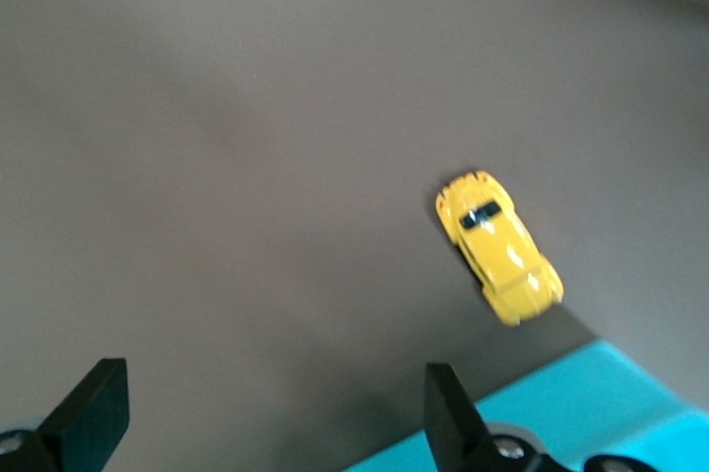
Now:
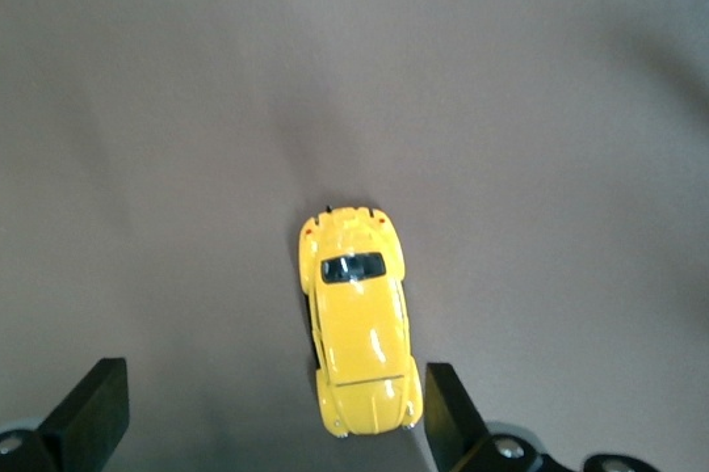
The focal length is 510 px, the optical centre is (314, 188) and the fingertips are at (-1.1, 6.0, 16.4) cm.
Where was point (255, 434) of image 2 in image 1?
[457, 346]
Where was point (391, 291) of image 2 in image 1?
[510, 219]
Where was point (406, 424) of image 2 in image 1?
[555, 301]
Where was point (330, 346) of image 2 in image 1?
[486, 269]
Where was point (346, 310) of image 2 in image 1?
[487, 243]
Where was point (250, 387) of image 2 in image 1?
[441, 317]
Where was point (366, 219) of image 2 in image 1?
[474, 182]
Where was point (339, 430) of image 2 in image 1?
[513, 321]
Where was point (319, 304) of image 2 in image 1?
[469, 246]
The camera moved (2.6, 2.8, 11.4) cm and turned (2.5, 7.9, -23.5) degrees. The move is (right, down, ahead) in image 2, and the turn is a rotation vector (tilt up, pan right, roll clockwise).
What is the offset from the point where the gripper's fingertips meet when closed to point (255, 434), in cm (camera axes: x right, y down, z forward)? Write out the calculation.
Same point in image 1: (457, 346)
Lens distortion: small
Corrected for the turn = (457, 346) rotated by (-2.5, -7.9, 23.5) degrees = (309, 397)
Parallax in x = 309 - 255 = 54 px
Pixels from centre = 309 - 314 = -5 px
Depth = (focal length * move right - pixels from centre * move ahead) / parallax = (510 * 2.6 - (-5) * 11.4) / 54 = (1326 - (-57)) / 54 = 1383 / 54 = 25.6 cm
Right of the camera = (x - centre x) * depth / focal length = (255 - 314) * 25.6 / 510 = -3.0 cm
Down from the camera = (y - centre y) * depth / focal length = (434 - 188) * 25.6 / 510 = 12.3 cm
From the fingertips = (right, down, depth) - fingertips = (-3.0, 12.3, 25.6) - (-1.1, 6.0, 16.4) = (-1.9, 6.3, 9.2) cm
Between the fingers? no
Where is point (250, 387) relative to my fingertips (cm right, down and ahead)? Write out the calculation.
Same point in image 1: (441, 317)
Lens distortion: small
Corrected for the turn = (441, 317) rotated by (-2.5, -7.9, 23.5) degrees = (306, 364)
Parallax in x = 306 - 250 = 56 px
Pixels from centre = 306 - 314 = -8 px
Depth = (focal length * move right - pixels from centre * move ahead) / parallax = (510 * 2.6 - (-8) * 11.4) / 56 = (1326 - (-91.2)) / 56 = 1417.2 / 56 = 25.3 cm
Right of the camera = (x - centre x) * depth / focal length = (250 - 314) * 25.3 / 510 = -3.2 cm
Down from the camera = (y - centre y) * depth / focal length = (387 - 188) * 25.3 / 510 = 9.9 cm
From the fingertips = (right, down, depth) - fingertips = (-3.2, 9.9, 25.3) - (-1.1, 6.0, 16.4) = (-2.1, 3.9, 8.9) cm
Between the fingers? no
